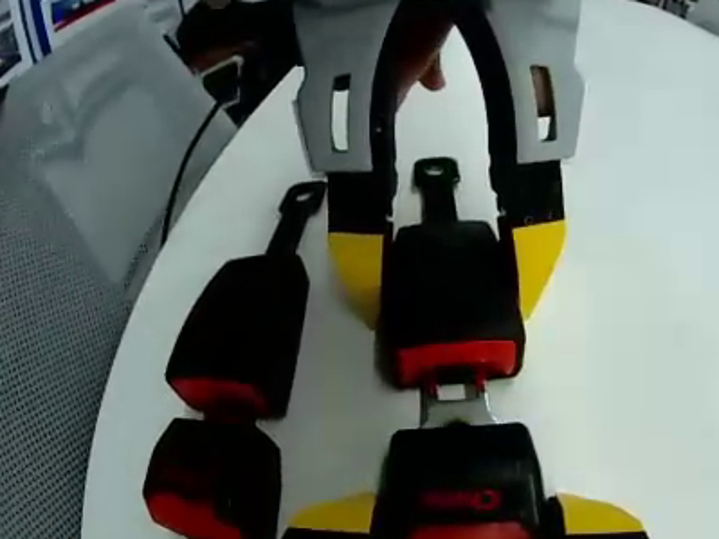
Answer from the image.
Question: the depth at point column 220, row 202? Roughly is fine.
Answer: 0.28 m

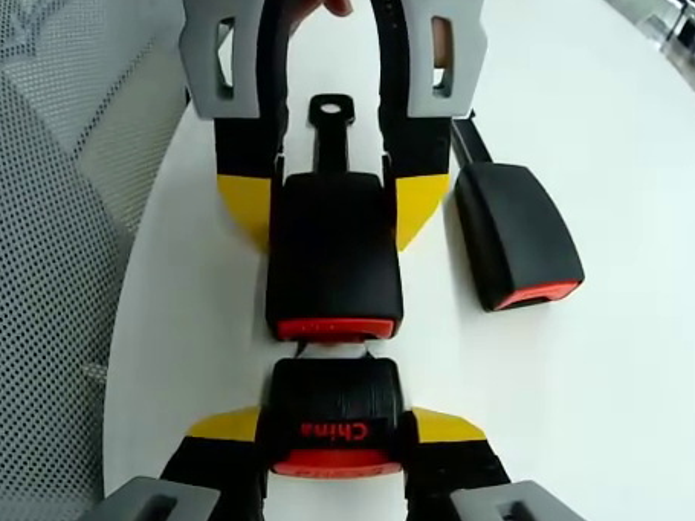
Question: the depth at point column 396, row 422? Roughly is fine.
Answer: 0.10 m

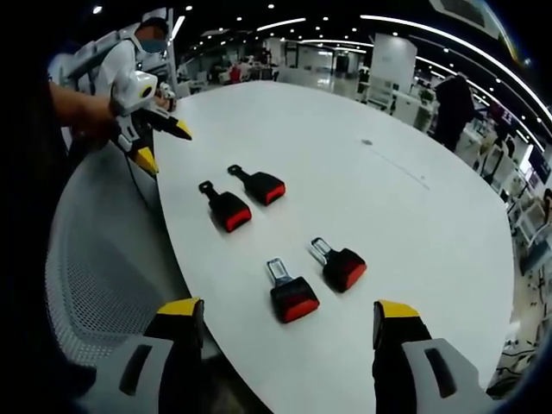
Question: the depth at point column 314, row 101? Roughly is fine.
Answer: 0.88 m

